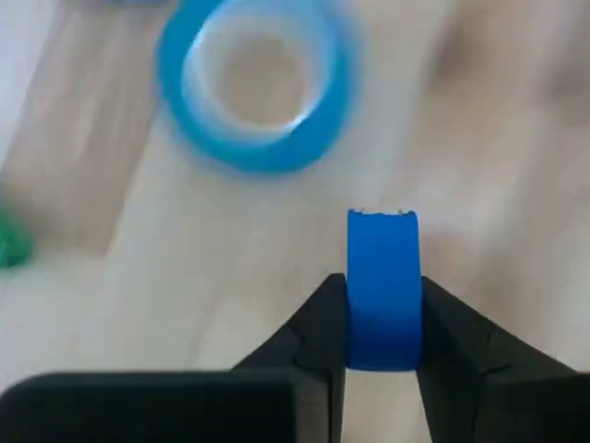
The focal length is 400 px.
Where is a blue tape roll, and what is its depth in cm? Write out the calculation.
Pixel: (385, 278)
Endpoints: (384, 214), (384, 371)
Apparent span = 371 − 214 = 157 px
Physical span ≈ 3.4 cm
Distance = focal length × physical span ÷ apparent span = 400 × 3.4 ÷ 157 = 8.7 cm
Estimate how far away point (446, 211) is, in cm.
15.4
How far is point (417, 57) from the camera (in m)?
0.152
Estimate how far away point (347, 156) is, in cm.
15.2
